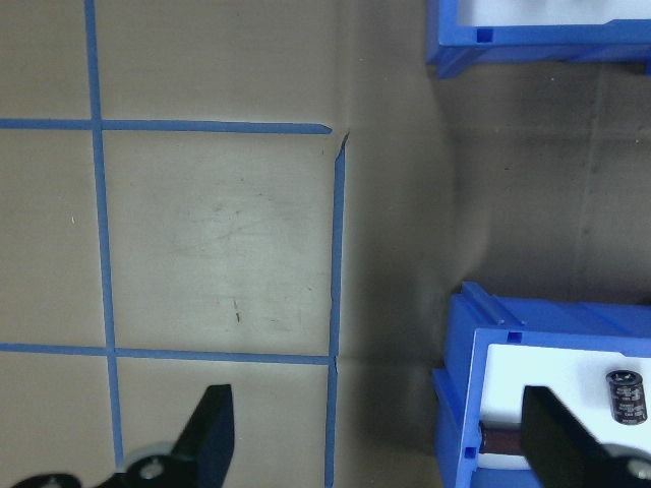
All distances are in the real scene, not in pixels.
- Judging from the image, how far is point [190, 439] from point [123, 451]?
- 50.0 centimetres
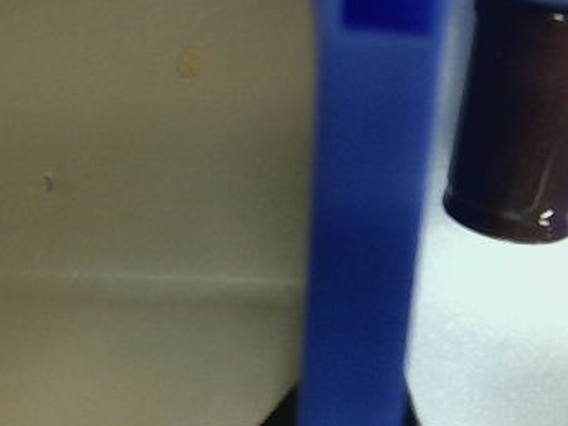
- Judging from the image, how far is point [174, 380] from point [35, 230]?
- 6.9 centimetres
